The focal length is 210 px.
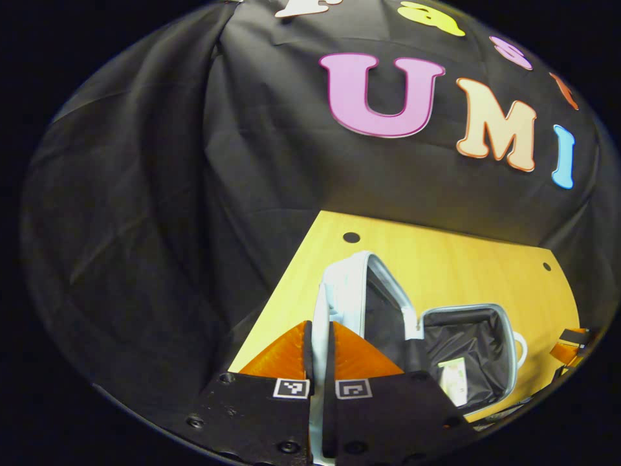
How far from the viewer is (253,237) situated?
0.861m

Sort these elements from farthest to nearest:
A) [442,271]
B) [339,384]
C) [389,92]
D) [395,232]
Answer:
[395,232] > [442,271] > [389,92] > [339,384]

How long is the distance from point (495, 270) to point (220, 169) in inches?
39.97

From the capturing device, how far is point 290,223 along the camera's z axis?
804 mm

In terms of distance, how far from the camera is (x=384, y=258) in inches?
21.91

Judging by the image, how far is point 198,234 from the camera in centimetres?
63.0

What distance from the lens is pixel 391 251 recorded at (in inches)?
22.79

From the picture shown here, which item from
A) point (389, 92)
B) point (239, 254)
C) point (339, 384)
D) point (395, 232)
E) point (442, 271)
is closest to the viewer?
point (339, 384)

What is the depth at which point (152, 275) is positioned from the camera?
1.456 feet

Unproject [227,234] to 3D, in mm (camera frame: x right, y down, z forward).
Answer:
(-331, 6, 777)

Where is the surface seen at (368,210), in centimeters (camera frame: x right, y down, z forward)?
(20.0, -8.9, 69.4)

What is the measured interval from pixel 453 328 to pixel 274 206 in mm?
723

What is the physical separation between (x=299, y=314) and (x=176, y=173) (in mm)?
548

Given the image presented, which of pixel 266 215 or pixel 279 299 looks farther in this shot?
pixel 266 215

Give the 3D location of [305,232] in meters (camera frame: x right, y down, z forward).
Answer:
(-0.022, -0.004, 0.819)

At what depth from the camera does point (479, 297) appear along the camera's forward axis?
15.66 inches

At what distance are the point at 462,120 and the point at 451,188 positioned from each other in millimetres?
255

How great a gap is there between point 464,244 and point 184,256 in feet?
3.096

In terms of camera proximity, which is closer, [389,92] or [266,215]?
[389,92]

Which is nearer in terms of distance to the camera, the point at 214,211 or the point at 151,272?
the point at 151,272

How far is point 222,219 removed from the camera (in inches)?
29.37

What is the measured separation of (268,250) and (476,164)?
0.893 meters

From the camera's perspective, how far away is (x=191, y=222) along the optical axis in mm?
589
